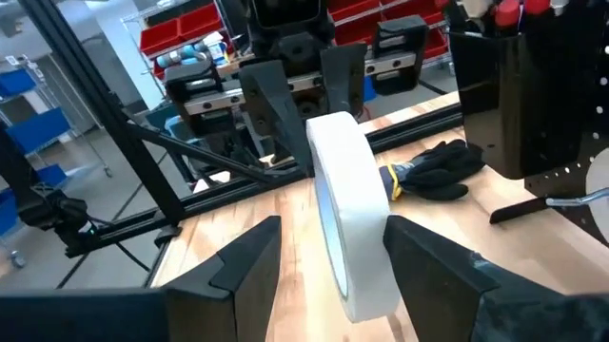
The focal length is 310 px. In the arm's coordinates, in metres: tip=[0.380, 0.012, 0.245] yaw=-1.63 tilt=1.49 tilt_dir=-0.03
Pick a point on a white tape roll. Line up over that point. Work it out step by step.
White tape roll: at (352, 198)
Where the gripper would land: (336, 227)
Offset right in the image ≈ 0.009 m
Offset up in the image ≈ 0.005 m
Image right, in the arm's axes = (cos(yaw), sin(yaw)) = (cos(-1.63), sin(-1.63)) = (-0.059, -0.998)
Image up, in the arm's axes = (-sin(yaw), cos(yaw)) = (0.998, -0.059)
Move = offset right × image right + offset up × image up = 0.009 × (-0.059, -0.998) + 0.005 × (0.998, -0.059) = (0.004, -0.009) m
Goal = tip + move = (0.380, 0.012) + (0.004, -0.009) = (0.384, 0.003) m
Length of the move = √(0.004² + (-0.009)²) = 0.010 m
Already lined up (within 0.02 m)? 0.010 < 0.02, so yes
